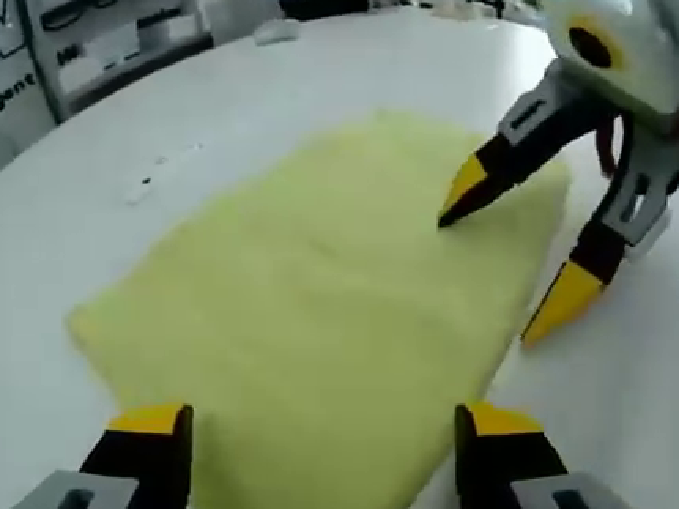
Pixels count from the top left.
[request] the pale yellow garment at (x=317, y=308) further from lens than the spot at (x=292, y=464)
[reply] yes
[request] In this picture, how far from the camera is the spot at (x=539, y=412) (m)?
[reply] Depth: 0.125 m.
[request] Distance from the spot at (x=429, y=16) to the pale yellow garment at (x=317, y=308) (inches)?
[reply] Around 56.2 in, point to point.
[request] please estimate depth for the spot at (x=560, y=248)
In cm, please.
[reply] It's roughly 19.4 cm from the lens.
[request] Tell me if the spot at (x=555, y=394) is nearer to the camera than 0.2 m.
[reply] yes
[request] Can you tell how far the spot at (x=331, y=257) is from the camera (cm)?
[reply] The camera is 19.6 cm from the spot at (x=331, y=257).
